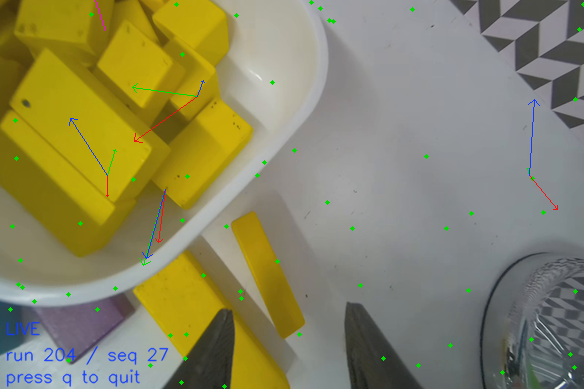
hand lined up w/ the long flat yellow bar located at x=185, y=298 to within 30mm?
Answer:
No.
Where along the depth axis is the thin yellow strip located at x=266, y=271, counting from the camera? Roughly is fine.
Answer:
139mm.
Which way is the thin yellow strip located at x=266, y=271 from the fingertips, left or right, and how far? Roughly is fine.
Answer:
Left by 8mm.
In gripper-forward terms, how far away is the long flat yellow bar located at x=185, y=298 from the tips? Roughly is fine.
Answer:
29mm.
